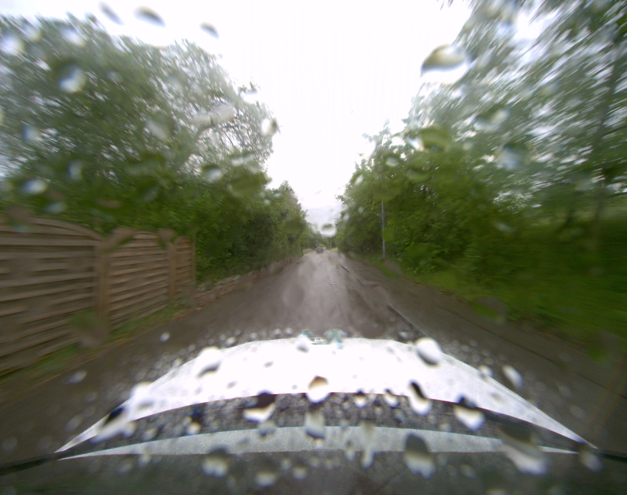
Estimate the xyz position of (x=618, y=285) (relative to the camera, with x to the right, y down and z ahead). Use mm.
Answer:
(3647, 451, 2809)

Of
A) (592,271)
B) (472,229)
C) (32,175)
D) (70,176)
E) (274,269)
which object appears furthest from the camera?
(274,269)

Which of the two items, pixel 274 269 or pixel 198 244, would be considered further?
pixel 274 269

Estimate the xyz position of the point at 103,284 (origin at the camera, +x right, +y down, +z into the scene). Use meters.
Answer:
(-3.48, 0.61, 4.04)

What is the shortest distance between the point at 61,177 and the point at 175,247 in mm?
6216

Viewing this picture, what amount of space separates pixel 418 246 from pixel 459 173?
427 cm

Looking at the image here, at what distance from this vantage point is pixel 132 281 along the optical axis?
185 inches

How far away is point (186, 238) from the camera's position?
6.61m

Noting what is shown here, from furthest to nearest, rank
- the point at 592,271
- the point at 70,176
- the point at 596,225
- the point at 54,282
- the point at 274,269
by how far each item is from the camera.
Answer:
the point at 274,269 > the point at 70,176 > the point at 596,225 > the point at 592,271 > the point at 54,282

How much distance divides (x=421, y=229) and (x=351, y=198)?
10045 millimetres

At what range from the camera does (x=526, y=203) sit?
405cm

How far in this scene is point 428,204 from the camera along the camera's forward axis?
8694mm

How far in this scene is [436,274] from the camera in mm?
7399

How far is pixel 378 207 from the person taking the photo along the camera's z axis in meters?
14.0

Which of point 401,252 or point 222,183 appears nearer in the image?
point 222,183

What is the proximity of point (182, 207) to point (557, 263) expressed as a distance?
8.99m

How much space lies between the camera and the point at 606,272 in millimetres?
3549

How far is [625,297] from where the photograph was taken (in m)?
3.07

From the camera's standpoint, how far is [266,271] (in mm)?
13908

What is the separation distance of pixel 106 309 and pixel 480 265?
762 centimetres

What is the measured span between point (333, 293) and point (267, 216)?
15.9 feet

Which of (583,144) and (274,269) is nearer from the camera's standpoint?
(583,144)

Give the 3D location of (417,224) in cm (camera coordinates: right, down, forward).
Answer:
(390, -85, 894)
